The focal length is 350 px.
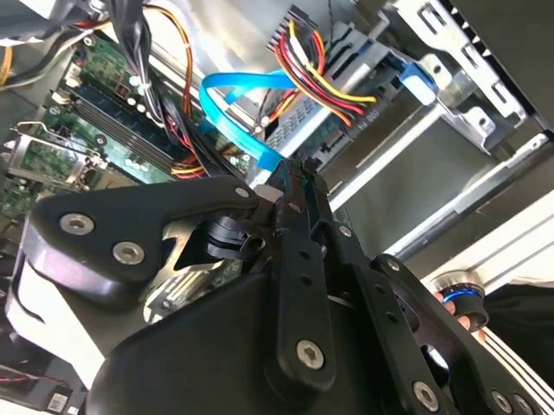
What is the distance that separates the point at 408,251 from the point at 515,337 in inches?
27.74

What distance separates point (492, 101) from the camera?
0.145 m

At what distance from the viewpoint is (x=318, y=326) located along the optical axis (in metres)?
0.070

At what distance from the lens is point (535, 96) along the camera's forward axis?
0.453 ft

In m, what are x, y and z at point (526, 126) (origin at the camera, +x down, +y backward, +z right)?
(-0.035, -0.151, 0.112)

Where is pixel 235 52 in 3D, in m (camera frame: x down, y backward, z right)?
(-0.130, -0.289, -0.033)

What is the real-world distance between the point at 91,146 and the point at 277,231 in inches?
11.10

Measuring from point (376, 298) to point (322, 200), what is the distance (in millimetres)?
59

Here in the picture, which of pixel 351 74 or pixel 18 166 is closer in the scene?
pixel 351 74

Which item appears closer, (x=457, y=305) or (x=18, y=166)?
(x=18, y=166)

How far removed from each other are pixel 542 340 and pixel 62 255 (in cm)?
90.4

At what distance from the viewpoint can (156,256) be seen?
0.238 ft

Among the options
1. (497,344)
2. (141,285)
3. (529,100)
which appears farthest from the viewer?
(497,344)

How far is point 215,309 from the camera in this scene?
0.234 feet

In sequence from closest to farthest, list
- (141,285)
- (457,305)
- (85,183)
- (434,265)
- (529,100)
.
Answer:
(141,285), (529,100), (434,265), (85,183), (457,305)

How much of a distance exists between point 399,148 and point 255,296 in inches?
4.88

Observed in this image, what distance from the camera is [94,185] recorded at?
33.9 centimetres

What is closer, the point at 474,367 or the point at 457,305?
the point at 474,367

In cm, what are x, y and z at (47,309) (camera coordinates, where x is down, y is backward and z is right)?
(2.1, -6.8, -4.5)

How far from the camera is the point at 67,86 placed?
269mm

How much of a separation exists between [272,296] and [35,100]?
0.330 metres

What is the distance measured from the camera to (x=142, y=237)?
0.246ft

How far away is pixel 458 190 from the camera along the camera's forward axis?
194 millimetres
